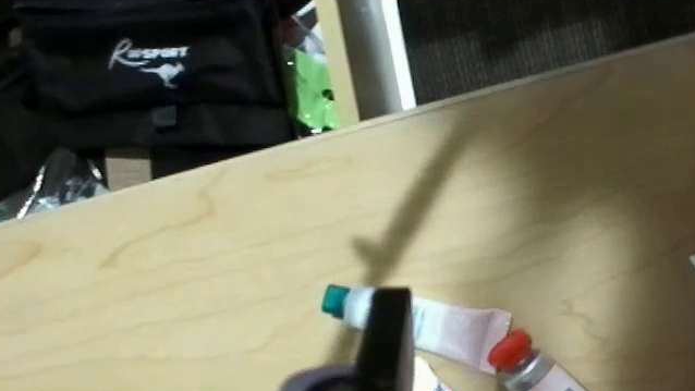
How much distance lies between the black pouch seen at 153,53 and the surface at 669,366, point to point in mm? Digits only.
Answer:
373
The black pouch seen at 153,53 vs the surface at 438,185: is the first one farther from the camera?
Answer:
Yes.
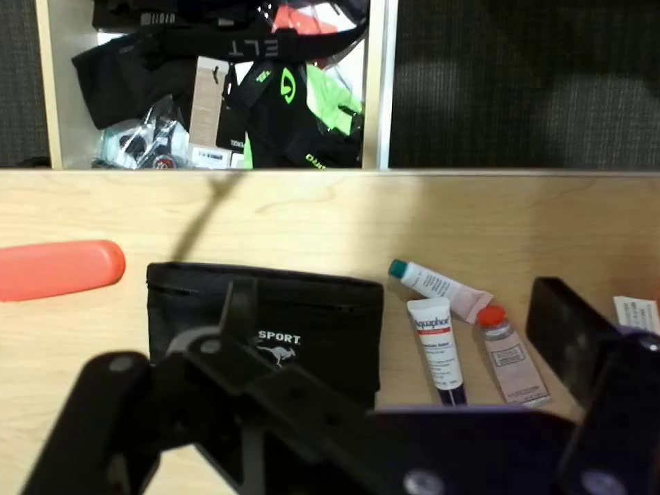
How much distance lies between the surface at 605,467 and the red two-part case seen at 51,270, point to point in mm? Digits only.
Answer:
385
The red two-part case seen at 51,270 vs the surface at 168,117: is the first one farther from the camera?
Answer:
No.
